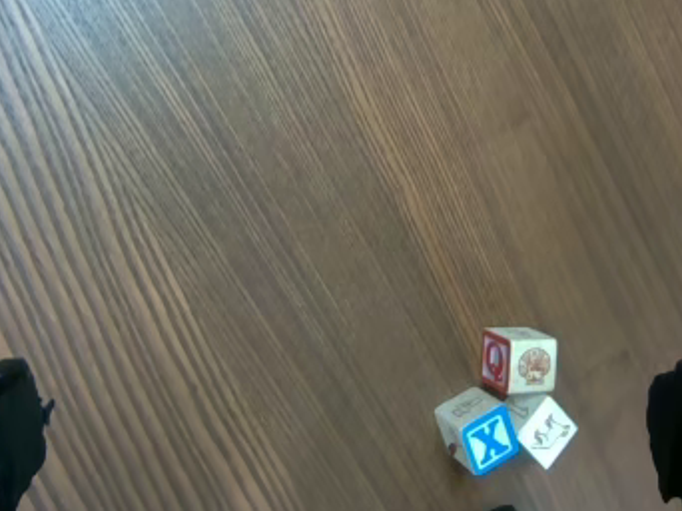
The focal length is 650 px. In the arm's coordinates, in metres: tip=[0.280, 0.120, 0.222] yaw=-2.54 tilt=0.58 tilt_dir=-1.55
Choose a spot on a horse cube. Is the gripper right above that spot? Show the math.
Horse cube: pixel (471, 416)
Where the gripper would land: (187, 242)
Error right in the picture ≈ 0.148 m
Error up in the picture ≈ -0.094 m
Picture right, in the arm's axes = (cos(yaw), sin(yaw)) = (cos(-2.54), sin(-2.54)) = (-0.824, -0.566)
Picture up, in the arm's axes = (-sin(yaw), cos(yaw)) = (0.566, -0.824)
Move = error right · picture right + error up · picture up = 0.148 · (-0.824, -0.566) + (-0.094) · (0.566, -0.824) = (-0.175, -0.006) m
New position = tip + move = (0.280, 0.120) + (-0.175, -0.006) = (0.105, 0.114) m
Distance to move = √((-0.175)² + (-0.006)²) = 0.175 m
Lined up (within 0.02 m)? 0.175 ≥ 0.02, so no
